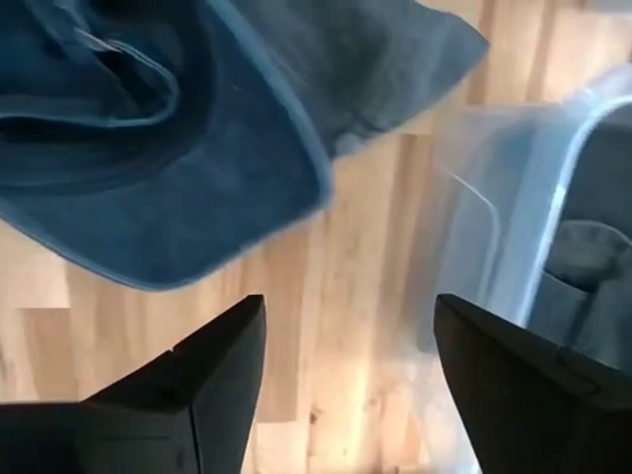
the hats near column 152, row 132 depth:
0.225 meters.
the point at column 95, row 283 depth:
0.294 meters.
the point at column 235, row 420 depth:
0.079 meters.
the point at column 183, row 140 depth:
0.225 meters.
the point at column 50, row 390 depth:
0.318 meters.
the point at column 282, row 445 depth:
0.374 meters.
